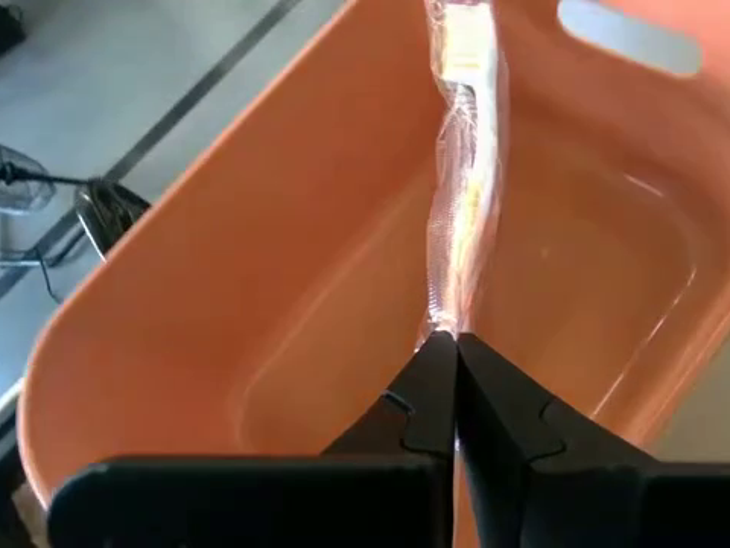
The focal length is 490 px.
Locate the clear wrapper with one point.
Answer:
[444,317]

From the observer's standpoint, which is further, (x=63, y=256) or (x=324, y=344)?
(x=63, y=256)

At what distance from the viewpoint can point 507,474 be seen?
6.6 cm

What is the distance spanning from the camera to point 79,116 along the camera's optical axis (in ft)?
6.029

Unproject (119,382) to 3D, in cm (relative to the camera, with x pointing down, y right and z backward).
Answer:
(3.3, -7.3, -15.3)

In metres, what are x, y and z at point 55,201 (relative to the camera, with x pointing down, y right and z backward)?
(-0.228, -0.972, -1.634)

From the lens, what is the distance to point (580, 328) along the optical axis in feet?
0.556

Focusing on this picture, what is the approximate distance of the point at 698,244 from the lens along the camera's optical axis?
0.536 ft

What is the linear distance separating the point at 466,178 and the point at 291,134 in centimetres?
6.4

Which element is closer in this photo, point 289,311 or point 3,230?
point 289,311

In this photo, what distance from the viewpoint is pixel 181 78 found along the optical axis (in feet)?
5.670

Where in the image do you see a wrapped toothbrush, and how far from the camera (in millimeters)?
[467,152], 134 millimeters

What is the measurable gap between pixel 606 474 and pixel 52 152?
2125 mm

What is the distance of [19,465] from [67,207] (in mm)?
1605

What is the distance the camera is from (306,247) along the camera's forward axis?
0.194 m

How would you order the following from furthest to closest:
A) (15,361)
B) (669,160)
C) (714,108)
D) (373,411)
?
1. (15,361)
2. (669,160)
3. (714,108)
4. (373,411)

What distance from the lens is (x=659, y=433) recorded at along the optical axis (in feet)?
0.482

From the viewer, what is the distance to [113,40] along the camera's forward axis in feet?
6.412

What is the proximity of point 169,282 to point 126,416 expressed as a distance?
0.042m
